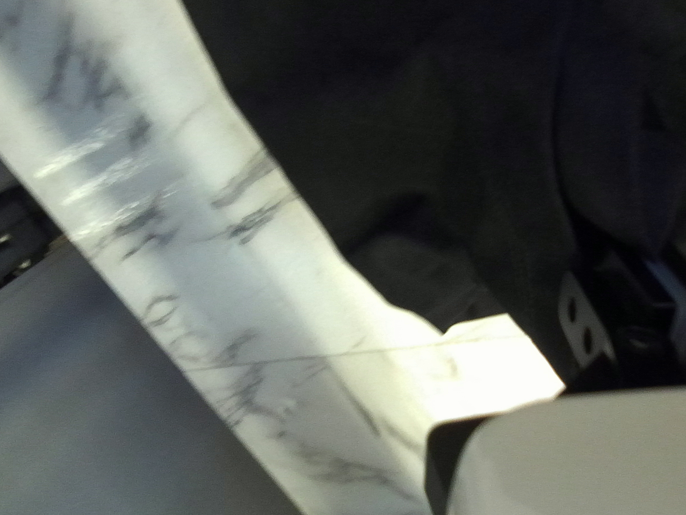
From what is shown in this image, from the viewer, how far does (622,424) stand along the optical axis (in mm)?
75

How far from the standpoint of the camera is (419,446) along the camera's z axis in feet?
1.270

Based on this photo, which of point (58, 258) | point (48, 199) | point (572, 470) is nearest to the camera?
point (572, 470)

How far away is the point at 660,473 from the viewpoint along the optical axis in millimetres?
68

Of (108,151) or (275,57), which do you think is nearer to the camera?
(275,57)

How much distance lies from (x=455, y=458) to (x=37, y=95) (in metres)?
0.351

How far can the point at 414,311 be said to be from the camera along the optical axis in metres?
0.285

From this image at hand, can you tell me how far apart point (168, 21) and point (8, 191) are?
0.227 metres

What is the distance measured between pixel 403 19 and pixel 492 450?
0.165 meters

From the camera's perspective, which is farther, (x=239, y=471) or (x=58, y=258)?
(x=239, y=471)

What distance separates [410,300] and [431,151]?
0.084 meters

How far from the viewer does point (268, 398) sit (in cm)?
44.2

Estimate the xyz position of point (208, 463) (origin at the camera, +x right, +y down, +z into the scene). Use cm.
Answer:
(-11.4, 17.5, 50.6)

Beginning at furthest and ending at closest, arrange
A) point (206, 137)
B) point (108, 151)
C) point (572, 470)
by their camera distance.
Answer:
point (108, 151) → point (206, 137) → point (572, 470)

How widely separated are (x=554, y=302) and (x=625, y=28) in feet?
0.281

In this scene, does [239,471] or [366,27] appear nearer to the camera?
[366,27]

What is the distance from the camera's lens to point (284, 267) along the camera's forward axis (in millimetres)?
342

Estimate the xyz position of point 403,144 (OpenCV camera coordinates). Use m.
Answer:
(0.023, -0.043, 0.223)

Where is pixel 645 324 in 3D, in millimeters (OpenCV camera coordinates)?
(62, 14, 116)

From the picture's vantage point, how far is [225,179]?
321 millimetres

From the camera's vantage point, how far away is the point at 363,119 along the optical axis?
0.225m

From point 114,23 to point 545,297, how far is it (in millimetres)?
243

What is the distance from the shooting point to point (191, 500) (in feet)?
1.608
